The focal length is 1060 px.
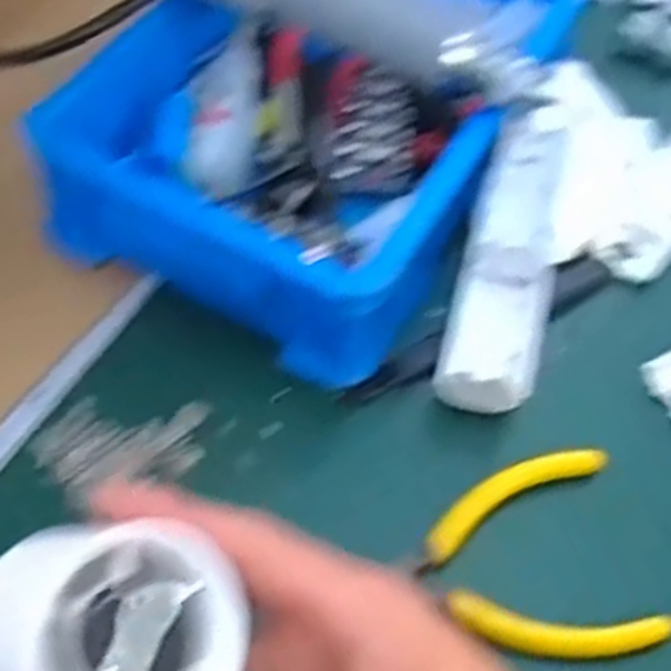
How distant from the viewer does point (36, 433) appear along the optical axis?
431 millimetres

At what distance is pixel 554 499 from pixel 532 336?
0.07 meters

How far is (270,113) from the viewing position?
514 mm

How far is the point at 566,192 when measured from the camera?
51.4cm

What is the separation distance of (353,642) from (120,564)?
0.216 feet

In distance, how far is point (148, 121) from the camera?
1.530ft

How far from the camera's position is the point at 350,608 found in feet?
0.95

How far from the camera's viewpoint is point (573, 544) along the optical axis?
0.43 metres

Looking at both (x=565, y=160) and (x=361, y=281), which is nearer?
(x=361, y=281)

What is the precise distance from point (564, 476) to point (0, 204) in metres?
0.28

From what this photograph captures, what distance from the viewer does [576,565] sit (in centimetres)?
42.4

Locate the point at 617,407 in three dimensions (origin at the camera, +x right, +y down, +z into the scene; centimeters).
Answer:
(12.1, 3.1, 45.4)

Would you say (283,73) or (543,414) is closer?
(543,414)

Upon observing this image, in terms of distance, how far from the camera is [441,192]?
1.464 ft

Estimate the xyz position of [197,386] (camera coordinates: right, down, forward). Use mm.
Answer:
(-58, 22, 452)

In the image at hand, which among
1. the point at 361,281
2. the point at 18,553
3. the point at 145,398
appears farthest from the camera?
the point at 145,398

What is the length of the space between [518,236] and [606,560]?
0.14 meters

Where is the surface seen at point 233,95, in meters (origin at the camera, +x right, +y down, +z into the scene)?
(-0.049, -0.114, 0.505)

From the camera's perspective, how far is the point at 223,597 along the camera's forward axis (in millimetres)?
282

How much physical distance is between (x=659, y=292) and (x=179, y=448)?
230 millimetres

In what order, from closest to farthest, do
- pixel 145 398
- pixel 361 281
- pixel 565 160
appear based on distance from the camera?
1. pixel 361 281
2. pixel 145 398
3. pixel 565 160

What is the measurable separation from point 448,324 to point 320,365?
5.8 centimetres
